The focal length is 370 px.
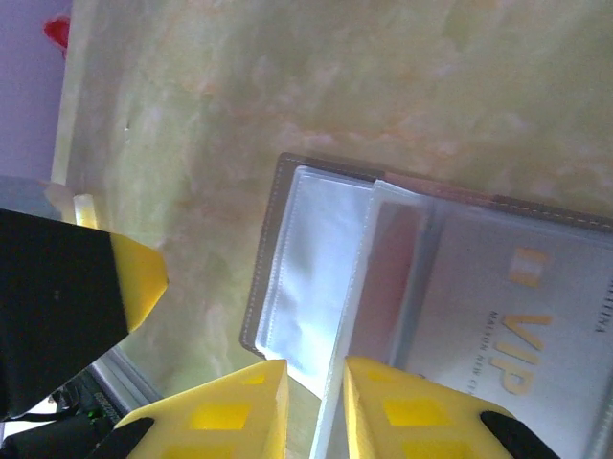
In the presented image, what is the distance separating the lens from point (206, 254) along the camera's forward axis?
0.233 metres

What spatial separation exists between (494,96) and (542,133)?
2.1 cm

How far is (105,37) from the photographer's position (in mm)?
347

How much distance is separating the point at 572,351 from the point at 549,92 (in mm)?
80

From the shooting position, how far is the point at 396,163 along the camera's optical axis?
0.152 m

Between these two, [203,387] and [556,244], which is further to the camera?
[556,244]

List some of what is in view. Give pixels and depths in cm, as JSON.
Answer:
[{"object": "pale card", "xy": [498, 335], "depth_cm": 11.8}]

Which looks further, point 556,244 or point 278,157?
point 278,157

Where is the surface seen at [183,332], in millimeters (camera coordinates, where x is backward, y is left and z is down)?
(-247, 84, 68)

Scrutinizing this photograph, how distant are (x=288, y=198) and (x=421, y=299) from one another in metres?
0.077

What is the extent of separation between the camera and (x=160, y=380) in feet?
0.866

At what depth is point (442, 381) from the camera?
0.129 metres

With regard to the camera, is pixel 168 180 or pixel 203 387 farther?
pixel 168 180

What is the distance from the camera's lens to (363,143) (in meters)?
0.162

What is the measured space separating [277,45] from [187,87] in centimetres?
8.6

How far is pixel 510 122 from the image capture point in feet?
0.411

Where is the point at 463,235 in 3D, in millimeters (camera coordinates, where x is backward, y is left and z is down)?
(-126, -52, 2)

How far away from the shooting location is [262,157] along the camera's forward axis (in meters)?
0.203
